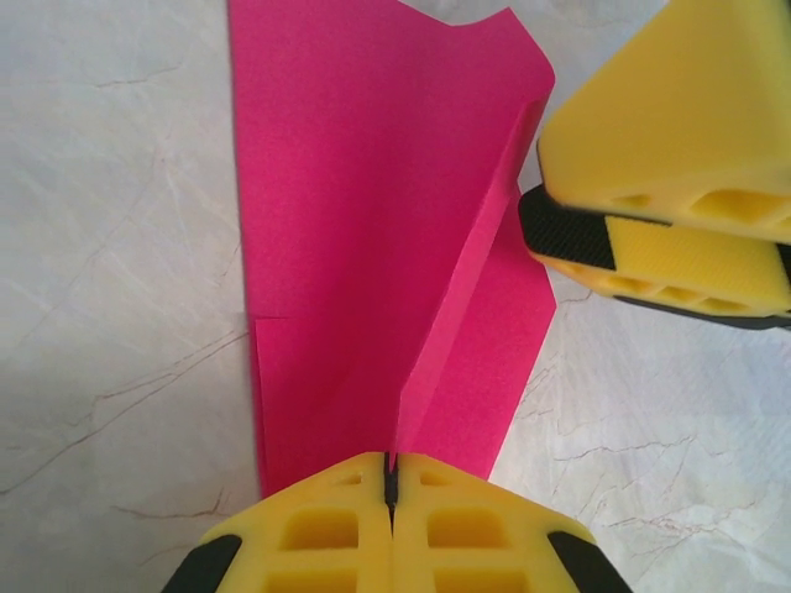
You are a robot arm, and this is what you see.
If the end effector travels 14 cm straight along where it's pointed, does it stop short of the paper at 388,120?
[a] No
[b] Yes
a
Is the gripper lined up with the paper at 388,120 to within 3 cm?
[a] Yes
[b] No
b
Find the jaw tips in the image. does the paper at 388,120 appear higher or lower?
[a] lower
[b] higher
b
